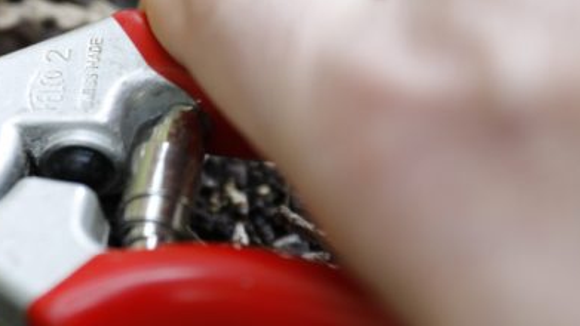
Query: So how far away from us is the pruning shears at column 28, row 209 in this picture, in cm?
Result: 36.8 cm
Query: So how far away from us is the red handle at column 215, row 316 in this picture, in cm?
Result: 34.5 cm
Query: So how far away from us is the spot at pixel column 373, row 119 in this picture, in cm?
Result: 32.1 cm
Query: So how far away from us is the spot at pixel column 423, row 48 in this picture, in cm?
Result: 32.8 cm
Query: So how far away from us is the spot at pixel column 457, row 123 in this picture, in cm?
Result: 31.7 cm
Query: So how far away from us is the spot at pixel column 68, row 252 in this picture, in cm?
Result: 35.8 cm
